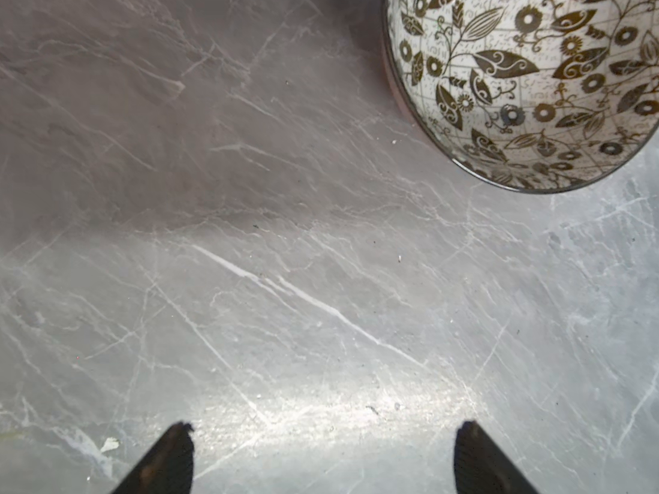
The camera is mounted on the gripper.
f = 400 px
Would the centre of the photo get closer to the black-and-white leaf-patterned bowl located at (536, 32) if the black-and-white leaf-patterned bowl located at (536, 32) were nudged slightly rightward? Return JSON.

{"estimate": "no"}

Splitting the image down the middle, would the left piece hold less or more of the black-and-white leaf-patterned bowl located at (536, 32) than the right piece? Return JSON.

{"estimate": "less"}

